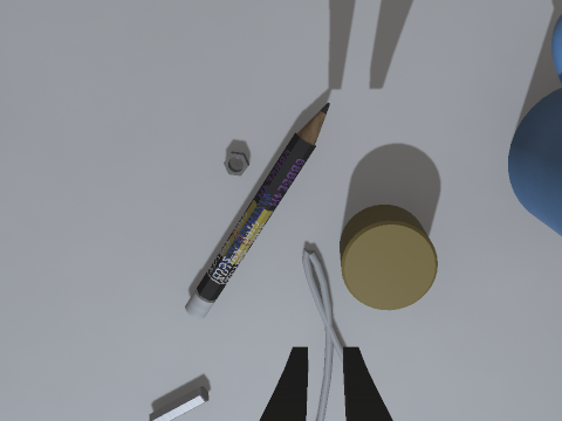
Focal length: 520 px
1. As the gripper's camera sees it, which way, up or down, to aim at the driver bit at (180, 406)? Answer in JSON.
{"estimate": "down"}
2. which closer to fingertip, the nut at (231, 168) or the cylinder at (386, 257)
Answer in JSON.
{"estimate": "cylinder"}
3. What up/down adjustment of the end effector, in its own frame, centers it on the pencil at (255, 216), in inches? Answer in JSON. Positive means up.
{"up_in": 1.0}
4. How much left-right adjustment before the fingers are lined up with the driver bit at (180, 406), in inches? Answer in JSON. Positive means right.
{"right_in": -2.9}
